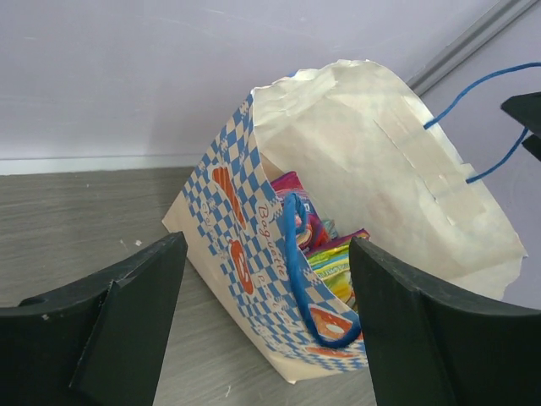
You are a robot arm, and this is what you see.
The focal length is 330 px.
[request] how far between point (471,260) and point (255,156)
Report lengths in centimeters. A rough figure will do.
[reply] 28 cm.
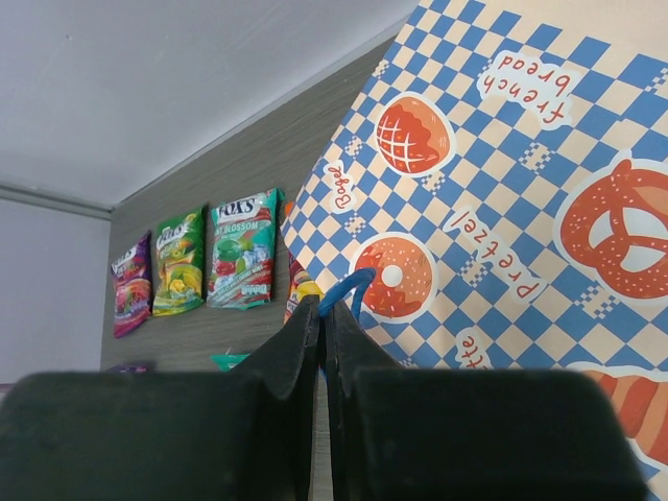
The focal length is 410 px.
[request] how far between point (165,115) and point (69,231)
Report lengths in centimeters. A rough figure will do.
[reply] 44 cm.
